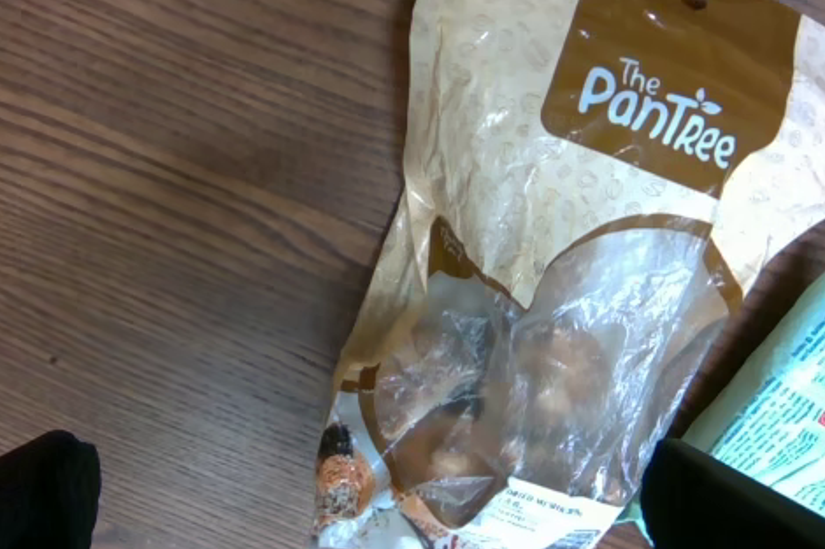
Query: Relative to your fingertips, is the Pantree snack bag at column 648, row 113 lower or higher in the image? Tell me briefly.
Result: The Pantree snack bag at column 648, row 113 is higher in the image.
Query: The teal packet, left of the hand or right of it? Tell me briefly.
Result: The teal packet? right.
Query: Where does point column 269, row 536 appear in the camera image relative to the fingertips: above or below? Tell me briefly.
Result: Point column 269, row 536 appears below the fingertips in the camera image.
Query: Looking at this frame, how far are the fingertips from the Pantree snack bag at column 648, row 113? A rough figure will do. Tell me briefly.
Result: It's 13 cm.
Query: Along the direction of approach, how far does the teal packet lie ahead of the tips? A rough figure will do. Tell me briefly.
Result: It's 7 cm.
